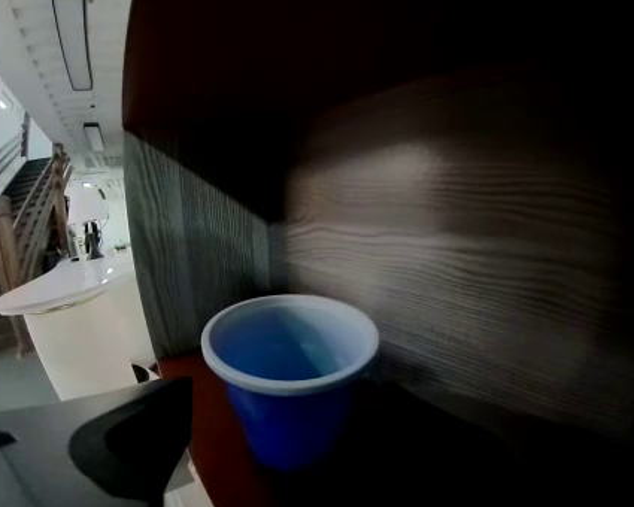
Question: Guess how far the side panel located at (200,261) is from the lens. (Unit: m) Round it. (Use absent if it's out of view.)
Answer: Roughly 0.19 m.

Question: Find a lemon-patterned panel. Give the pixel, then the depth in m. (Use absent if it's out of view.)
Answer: absent

